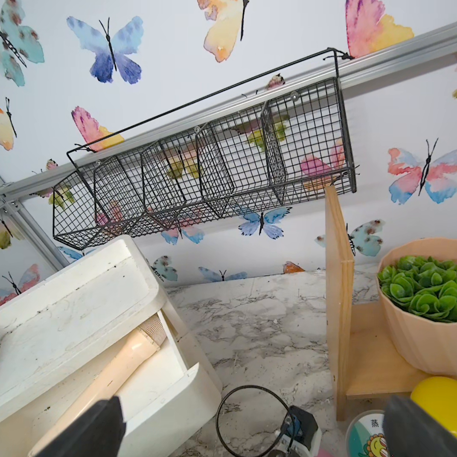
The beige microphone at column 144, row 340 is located 35.7 centimetres from the end effector's fingertips.
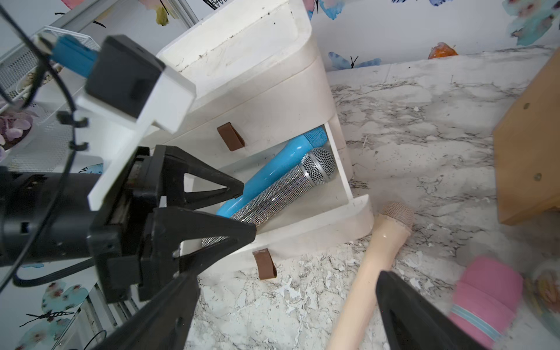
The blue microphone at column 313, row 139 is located 20.3 centimetres from the end effector's fingertips.
